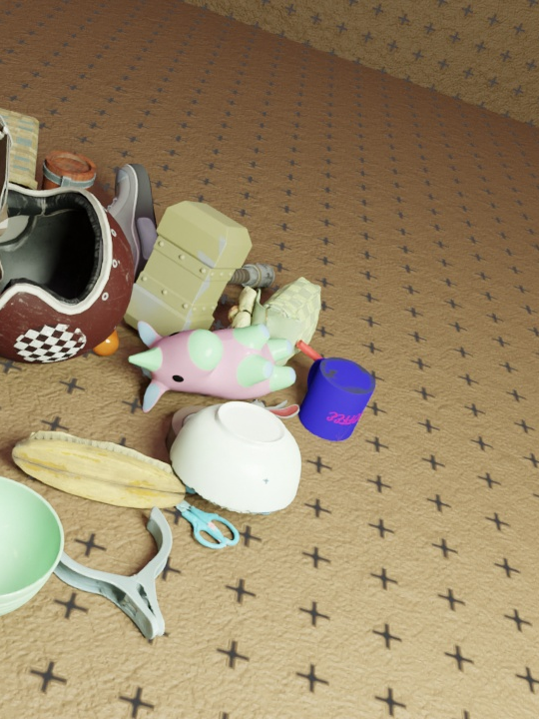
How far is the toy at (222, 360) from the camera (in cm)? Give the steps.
Opposite edges: (128, 359), (295, 352)
Actual size ≈ 21.9 cm
Apparent size = √((295 − 128)² + (359 − 352)²) = 167 px
Focal length ≈ 920 px
Distance from the camera = focal length × actual size ÷ apparent size = 920 × 21.9 ÷ 167 = 120.6 cm
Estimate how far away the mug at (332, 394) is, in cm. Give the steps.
Opposite edges: (351, 360), (314, 434)
Actual size ≈ 11.4 cm
Apparent size = √((351 − 314)² + (434 − 360)²) = 83 px
Distance from the camera = focal length × actual size ÷ apparent size = 920 × 11.4 ÷ 83 = 126.4 cm
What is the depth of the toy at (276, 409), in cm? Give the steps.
Opposite edges: (251, 400), (297, 414)
Actual size ≈ 6.3 cm
Apparent size = √((297 − 251)² + (414 − 400)²) = 48 px
Distance from the camera = focal length × actual size ÷ apparent size = 920 × 6.3 ÷ 48 = 120.8 cm
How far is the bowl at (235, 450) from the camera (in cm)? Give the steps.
Opposite edges: (169, 455), (301, 455)
Actual size ≈ 15.0 cm
Apparent size = 301 − 169 = 132 px
Distance from the camera = focal length × actual size ÷ apparent size = 920 × 15.0 ÷ 132 = 104.5 cm
